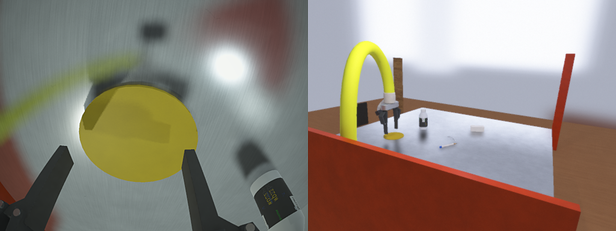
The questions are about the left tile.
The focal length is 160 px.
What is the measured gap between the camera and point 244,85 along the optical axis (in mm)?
105

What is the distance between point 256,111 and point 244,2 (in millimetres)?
90

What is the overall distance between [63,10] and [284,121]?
0.716ft

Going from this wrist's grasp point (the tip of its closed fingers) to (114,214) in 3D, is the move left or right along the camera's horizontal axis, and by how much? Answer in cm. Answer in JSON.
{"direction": "left", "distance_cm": 4.1}

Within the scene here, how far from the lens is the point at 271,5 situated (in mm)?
71

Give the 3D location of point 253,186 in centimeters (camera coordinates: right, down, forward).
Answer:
(13.6, 9.8, 16.7)

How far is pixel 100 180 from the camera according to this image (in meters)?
0.16

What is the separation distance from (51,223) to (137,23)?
47.4 cm

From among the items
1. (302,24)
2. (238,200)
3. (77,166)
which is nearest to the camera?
(302,24)

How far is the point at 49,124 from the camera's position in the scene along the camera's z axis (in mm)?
121

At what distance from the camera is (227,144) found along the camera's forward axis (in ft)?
0.43

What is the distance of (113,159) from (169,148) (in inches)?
2.06

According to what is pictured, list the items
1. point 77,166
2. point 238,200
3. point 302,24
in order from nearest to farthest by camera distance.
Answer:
point 302,24, point 77,166, point 238,200

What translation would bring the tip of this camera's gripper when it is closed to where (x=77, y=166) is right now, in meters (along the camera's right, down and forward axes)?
(-0.062, 0.025, 0.047)

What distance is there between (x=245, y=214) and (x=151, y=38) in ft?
1.10

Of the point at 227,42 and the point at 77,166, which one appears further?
the point at 77,166

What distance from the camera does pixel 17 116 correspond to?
11.7cm

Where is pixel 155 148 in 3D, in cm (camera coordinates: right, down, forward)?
(0.1, 2.8, 12.8)

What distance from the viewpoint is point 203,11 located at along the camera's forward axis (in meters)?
0.08

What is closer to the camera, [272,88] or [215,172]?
[272,88]

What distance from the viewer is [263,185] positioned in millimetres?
151

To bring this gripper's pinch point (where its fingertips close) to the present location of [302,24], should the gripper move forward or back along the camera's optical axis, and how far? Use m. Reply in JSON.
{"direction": "back", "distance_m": 0.027}

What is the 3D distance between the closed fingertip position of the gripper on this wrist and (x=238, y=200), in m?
0.20

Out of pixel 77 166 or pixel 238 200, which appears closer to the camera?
pixel 77 166

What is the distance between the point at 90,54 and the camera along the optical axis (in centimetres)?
9.4

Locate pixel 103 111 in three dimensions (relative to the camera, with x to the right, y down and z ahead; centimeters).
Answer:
(-3.8, -0.3, 11.1)

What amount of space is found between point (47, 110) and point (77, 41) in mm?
67
